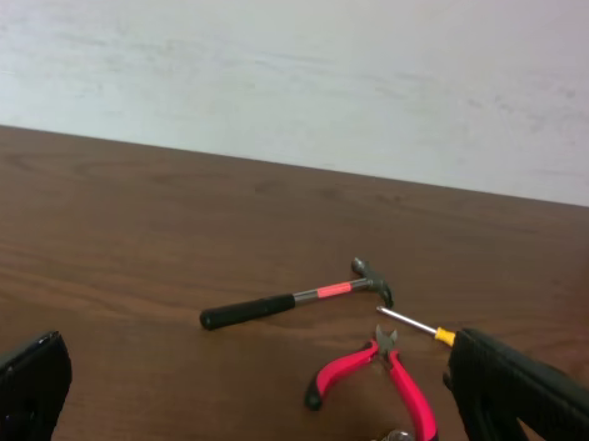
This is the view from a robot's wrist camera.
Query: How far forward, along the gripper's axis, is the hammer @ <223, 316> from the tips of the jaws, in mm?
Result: 189 mm
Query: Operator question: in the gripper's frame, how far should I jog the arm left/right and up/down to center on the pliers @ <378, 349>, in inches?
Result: 3.8 in to the right and 6.0 in down
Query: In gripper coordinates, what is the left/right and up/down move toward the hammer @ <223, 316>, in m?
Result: 0.024 m to the left and 0.137 m down
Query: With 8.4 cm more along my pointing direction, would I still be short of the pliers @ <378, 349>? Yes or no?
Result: yes
